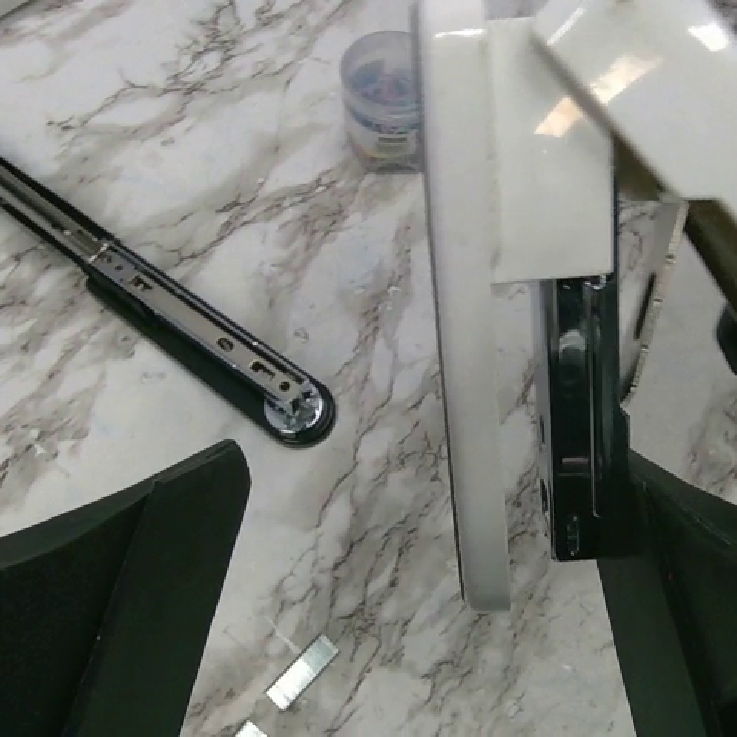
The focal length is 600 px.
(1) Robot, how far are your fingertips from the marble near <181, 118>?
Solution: 32.1 centimeters
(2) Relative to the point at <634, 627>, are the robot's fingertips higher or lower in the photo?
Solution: higher
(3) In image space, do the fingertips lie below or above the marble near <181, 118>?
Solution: below
